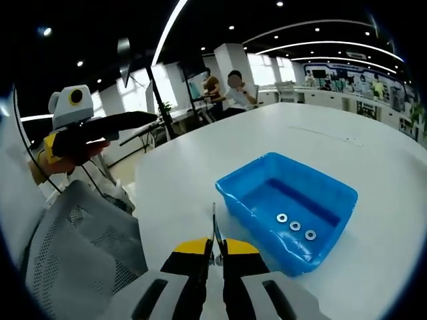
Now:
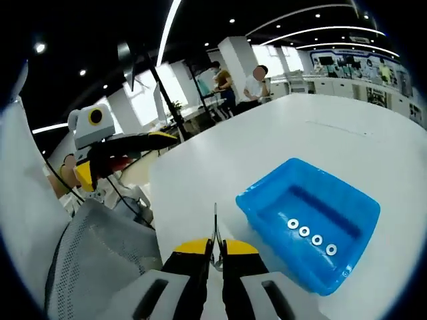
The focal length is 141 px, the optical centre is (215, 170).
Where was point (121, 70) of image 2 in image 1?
[117, 66]
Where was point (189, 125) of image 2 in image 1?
[177, 127]
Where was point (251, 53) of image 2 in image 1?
[245, 61]
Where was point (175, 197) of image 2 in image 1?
[159, 188]
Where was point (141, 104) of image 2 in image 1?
[132, 102]
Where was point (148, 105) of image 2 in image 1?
[139, 103]
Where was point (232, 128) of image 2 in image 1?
[220, 129]
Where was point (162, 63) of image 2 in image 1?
[157, 63]
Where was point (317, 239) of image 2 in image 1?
[295, 225]
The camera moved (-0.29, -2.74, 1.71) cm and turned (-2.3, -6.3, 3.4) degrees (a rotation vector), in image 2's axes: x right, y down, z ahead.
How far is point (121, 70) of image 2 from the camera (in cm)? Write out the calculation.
Same point in image 1: (117, 66)
Lens distortion: too large to triangulate
Estimated depth ≈ 225.0 cm
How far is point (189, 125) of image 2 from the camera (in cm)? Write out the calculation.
Same point in image 1: (177, 127)
Lens distortion: small
Corrected for the turn = (177, 127) rotated by (2.3, 6.3, -3.4) degrees = (190, 124)
Disparity in x = 190 − 189 = 1 px, too small to triangulate
Estimated depth ≈ 273.8 cm
